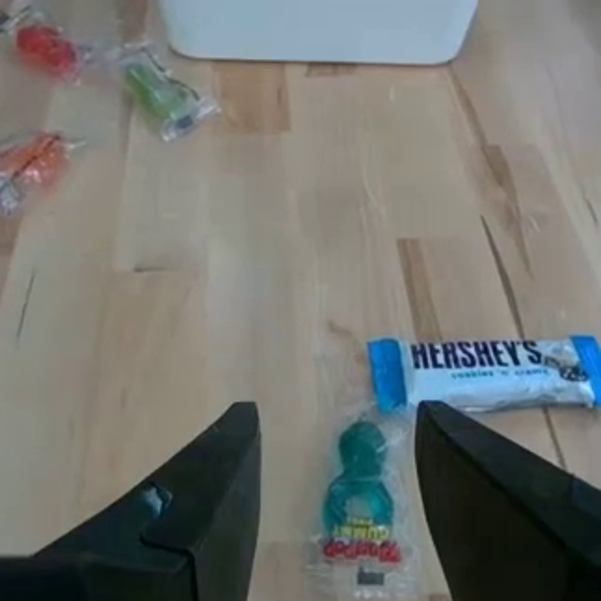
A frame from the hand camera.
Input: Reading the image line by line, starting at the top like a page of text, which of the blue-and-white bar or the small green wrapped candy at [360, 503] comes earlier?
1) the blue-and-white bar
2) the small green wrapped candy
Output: 1)
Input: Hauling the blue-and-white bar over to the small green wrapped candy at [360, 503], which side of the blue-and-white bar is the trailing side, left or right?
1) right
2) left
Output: 1)
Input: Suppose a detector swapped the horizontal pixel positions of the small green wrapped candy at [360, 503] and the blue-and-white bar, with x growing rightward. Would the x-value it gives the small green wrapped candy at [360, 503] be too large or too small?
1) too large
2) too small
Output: 1)
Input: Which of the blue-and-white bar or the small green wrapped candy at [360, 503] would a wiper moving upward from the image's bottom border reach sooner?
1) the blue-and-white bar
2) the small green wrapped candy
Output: 2)
